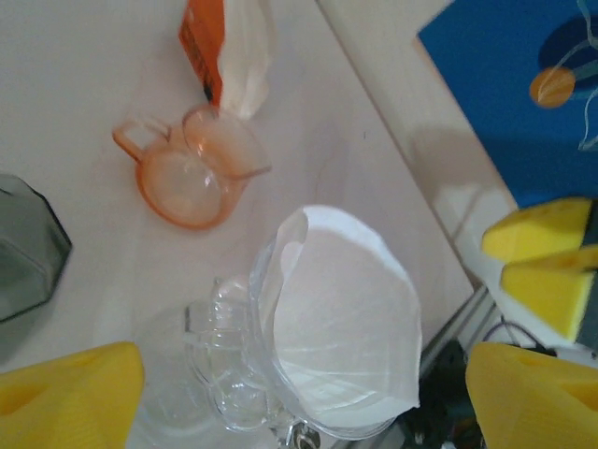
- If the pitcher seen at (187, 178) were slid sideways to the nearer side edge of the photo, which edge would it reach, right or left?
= left
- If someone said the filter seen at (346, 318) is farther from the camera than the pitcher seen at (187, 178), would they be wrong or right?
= wrong
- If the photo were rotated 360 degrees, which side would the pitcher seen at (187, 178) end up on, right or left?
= left
